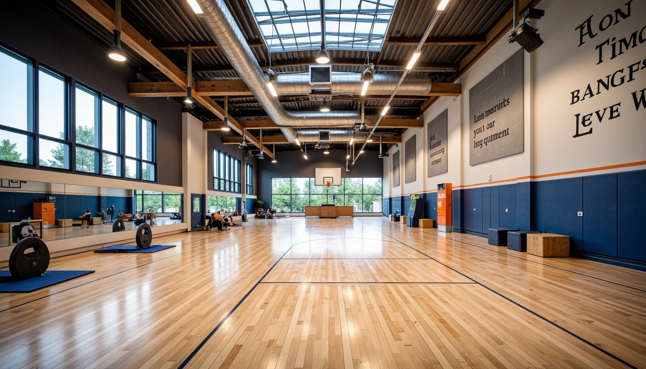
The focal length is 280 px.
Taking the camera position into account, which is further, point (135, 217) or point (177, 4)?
point (135, 217)

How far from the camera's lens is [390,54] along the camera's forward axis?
849 centimetres

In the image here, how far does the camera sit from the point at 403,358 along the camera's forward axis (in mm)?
2045

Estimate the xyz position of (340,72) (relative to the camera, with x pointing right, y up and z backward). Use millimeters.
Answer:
(560, 3570, -8789)

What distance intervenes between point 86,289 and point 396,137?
54.9 ft

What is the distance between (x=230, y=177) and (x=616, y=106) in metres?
16.7

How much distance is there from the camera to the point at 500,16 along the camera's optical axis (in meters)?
6.85

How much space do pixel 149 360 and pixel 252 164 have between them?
21.0 meters

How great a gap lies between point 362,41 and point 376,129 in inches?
416

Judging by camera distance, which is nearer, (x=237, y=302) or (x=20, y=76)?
(x=237, y=302)

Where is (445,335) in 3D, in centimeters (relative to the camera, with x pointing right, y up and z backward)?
(107, -131, -239)

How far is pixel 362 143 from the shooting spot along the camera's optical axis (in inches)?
787

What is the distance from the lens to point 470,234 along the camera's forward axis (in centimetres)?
966

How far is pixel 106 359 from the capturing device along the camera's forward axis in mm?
2055

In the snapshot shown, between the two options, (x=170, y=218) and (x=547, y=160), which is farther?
(x=170, y=218)

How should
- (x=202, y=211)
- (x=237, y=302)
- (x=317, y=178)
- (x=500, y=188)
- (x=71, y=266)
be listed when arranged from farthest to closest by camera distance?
(x=317, y=178) > (x=202, y=211) > (x=500, y=188) > (x=71, y=266) > (x=237, y=302)

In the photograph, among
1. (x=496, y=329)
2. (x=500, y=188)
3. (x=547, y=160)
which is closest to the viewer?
(x=496, y=329)

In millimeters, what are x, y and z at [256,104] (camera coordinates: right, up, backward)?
(-2991, 3644, -12453)

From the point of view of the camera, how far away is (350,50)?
8.15 metres

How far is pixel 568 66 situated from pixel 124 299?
28.3 ft

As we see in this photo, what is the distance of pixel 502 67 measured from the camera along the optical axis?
7.60m

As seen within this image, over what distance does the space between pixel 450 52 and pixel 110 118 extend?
1058 cm

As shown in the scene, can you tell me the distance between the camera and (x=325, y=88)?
8422mm
